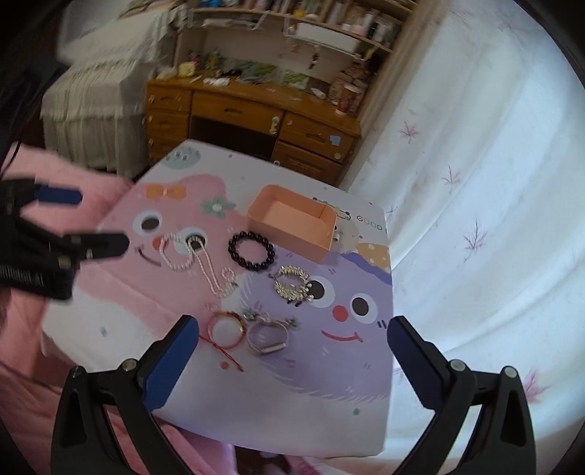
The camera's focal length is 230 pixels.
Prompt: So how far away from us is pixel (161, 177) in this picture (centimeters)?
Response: 47.4 cm

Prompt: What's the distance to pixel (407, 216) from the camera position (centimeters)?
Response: 50.4 cm

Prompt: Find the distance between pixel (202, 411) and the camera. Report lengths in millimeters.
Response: 243 mm

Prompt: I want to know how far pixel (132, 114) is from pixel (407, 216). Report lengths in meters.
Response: 1.505 m

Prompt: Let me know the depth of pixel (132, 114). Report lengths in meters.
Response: 0.890 m

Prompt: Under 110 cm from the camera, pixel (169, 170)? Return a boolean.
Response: true

